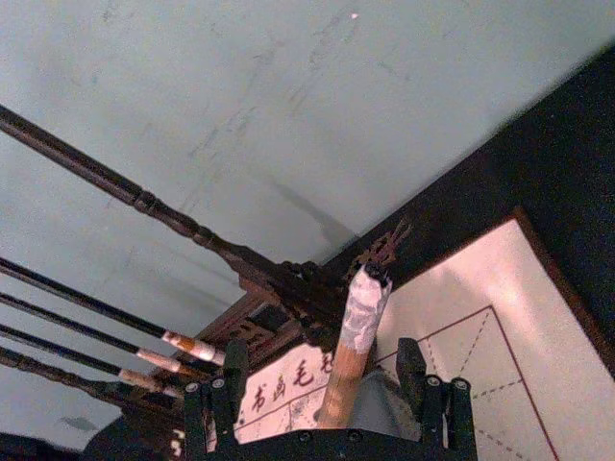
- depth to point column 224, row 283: 47.2 cm.
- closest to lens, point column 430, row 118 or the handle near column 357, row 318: The handle near column 357, row 318.
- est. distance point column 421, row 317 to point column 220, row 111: 23.1 cm.
